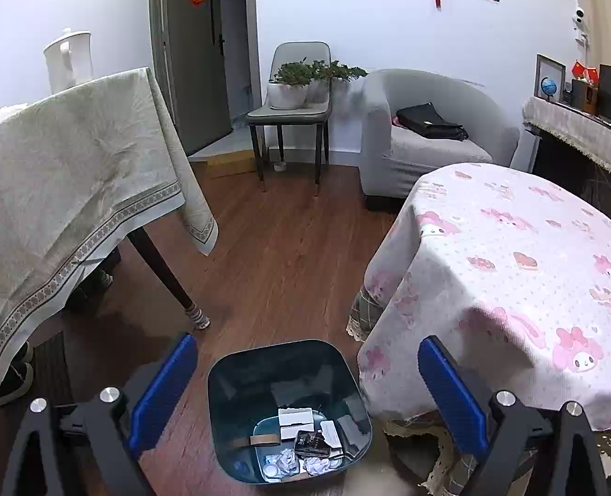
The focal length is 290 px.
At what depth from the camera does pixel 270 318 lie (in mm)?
843

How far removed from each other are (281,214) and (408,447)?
1.11 metres

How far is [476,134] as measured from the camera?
1.13m

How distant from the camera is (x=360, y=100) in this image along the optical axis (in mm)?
1549

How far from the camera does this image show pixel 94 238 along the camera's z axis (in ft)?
1.20

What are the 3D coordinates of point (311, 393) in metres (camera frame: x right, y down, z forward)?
(0.012, 0.315, 0.562)

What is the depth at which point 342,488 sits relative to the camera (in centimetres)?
44.1

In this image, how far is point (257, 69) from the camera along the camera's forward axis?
1.56 m

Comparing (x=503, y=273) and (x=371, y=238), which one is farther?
(x=371, y=238)

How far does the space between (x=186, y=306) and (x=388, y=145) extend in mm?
958

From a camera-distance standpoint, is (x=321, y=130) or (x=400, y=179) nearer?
(x=400, y=179)

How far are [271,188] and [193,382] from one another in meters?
1.15

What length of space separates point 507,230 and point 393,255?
0.16 m

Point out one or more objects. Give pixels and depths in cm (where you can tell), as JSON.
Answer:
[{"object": "grey armchair", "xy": [432, 152], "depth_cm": 105.5}, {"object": "round table", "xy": [541, 256], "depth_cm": 23.7}, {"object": "white kettle", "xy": [69, 58]}, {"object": "dark teal trash bin", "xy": [241, 379], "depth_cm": 46.7}, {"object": "beige cloth", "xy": [43, 191]}]

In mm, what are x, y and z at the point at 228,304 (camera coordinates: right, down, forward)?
(-251, 184, 892)

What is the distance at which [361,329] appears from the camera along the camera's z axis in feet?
1.66

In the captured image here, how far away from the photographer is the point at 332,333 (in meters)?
0.79

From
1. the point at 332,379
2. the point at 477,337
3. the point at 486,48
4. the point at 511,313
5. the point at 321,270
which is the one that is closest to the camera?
the point at 511,313
